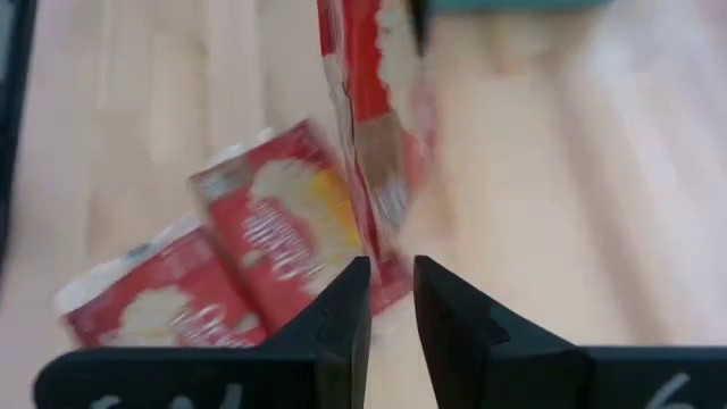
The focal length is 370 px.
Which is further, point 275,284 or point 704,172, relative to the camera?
point 704,172

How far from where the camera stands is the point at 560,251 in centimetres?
28.6

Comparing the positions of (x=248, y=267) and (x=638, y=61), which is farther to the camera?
(x=638, y=61)

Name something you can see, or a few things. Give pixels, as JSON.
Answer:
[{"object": "bag", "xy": [369, 148]}]

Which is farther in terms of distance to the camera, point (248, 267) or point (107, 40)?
point (107, 40)

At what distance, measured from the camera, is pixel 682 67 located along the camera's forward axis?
34.8cm

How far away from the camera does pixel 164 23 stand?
0.333 metres

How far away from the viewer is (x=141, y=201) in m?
0.280

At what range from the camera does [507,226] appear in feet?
0.951

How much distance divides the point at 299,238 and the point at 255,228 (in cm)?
3.2

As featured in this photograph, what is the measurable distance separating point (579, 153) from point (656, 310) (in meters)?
0.135

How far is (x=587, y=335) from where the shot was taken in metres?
0.267

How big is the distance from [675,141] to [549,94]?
0.117 meters

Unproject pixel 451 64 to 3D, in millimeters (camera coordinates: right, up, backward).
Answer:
(84, 131, -336)

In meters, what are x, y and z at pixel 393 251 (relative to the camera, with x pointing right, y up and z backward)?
(0.025, -0.033, -0.273)

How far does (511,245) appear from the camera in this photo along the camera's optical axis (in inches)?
11.22

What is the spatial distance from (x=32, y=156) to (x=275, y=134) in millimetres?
191

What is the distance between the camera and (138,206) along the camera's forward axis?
0.913ft
